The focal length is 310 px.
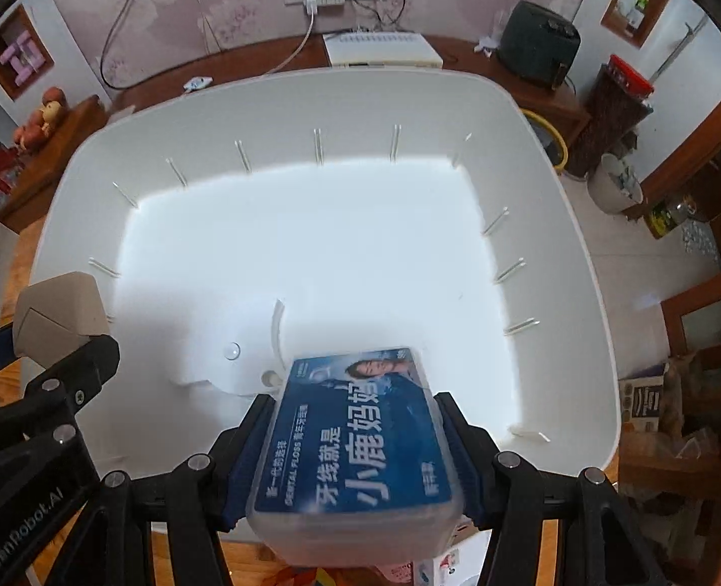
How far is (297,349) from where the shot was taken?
0.579ft

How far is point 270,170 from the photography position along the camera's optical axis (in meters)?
0.22

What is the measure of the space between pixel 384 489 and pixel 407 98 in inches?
8.14

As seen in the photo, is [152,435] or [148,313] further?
[148,313]

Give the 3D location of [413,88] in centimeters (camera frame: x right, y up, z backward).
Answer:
(3.4, 13.0, -16.3)

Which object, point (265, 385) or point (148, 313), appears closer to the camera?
point (265, 385)

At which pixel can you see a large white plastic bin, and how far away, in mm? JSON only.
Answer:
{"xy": [577, 246], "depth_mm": 119}

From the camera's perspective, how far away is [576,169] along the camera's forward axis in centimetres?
99.3

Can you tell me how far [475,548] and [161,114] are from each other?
322 mm

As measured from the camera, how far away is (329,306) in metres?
0.19

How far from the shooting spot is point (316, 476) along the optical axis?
0.07 meters

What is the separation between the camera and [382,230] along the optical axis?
0.20m

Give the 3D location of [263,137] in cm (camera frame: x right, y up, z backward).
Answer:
(-6.6, 10.9, -18.8)

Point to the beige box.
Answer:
(56, 316)

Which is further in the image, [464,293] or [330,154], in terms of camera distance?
[330,154]

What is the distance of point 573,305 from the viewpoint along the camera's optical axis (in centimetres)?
12.5

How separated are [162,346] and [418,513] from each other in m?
0.18

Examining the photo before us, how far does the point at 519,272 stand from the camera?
171 millimetres

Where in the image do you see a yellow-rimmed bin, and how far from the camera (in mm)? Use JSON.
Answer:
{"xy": [549, 140], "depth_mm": 745}

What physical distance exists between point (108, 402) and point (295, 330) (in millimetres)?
148

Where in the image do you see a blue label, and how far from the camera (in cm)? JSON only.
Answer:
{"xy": [358, 432], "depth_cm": 8.5}
